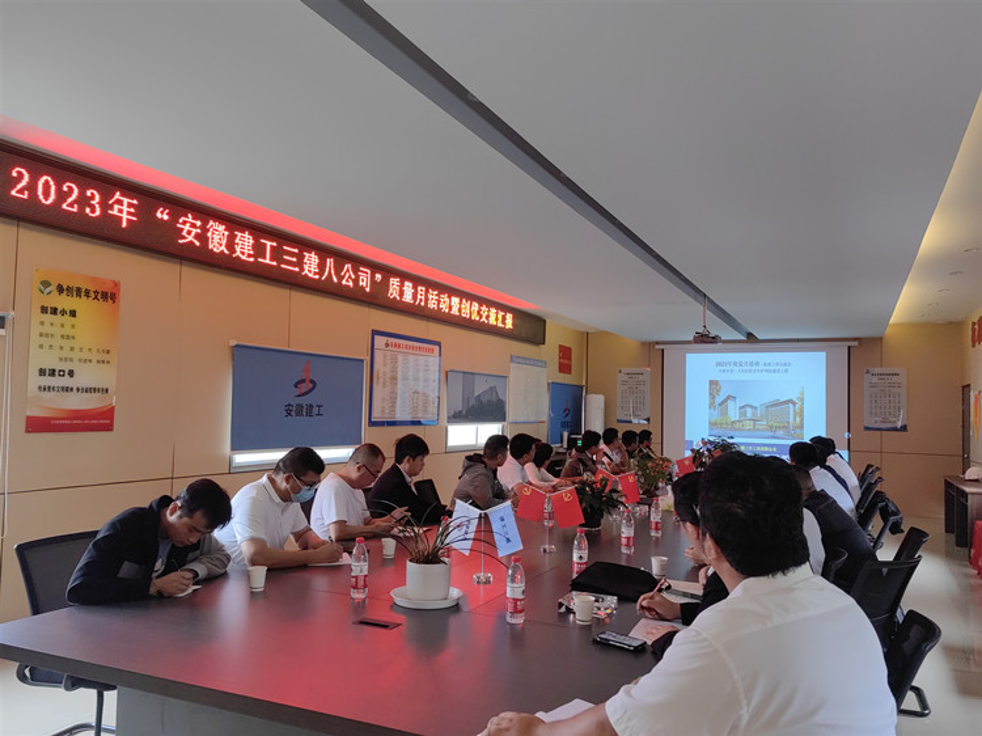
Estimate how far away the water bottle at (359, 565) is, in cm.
311.7
